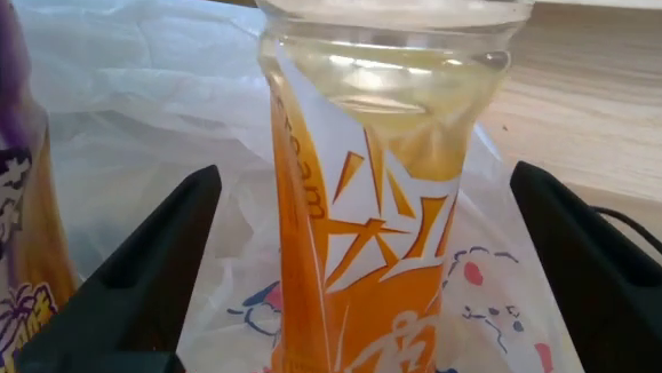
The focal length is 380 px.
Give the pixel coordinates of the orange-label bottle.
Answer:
(371, 214)

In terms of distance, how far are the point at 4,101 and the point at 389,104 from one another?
0.087 metres

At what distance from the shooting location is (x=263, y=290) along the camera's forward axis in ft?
0.726

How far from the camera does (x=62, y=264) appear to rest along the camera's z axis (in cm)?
11.7

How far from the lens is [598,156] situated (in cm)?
34.8

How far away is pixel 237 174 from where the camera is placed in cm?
23.4

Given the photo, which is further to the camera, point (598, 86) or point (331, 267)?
point (598, 86)

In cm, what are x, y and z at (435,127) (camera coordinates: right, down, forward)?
(2.2, -1.3, 8.1)

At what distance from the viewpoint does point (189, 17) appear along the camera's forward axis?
179 mm

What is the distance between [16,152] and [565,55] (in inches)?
14.94

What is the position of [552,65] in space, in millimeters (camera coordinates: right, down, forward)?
(198, -108, 330)

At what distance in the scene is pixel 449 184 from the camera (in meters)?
0.091

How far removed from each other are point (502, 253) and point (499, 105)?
24.3cm

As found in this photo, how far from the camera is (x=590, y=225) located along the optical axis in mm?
90

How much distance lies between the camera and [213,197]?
0.376 ft

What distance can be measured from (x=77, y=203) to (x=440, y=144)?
200 millimetres

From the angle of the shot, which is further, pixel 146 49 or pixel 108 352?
pixel 146 49

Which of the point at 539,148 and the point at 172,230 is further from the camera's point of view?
the point at 539,148
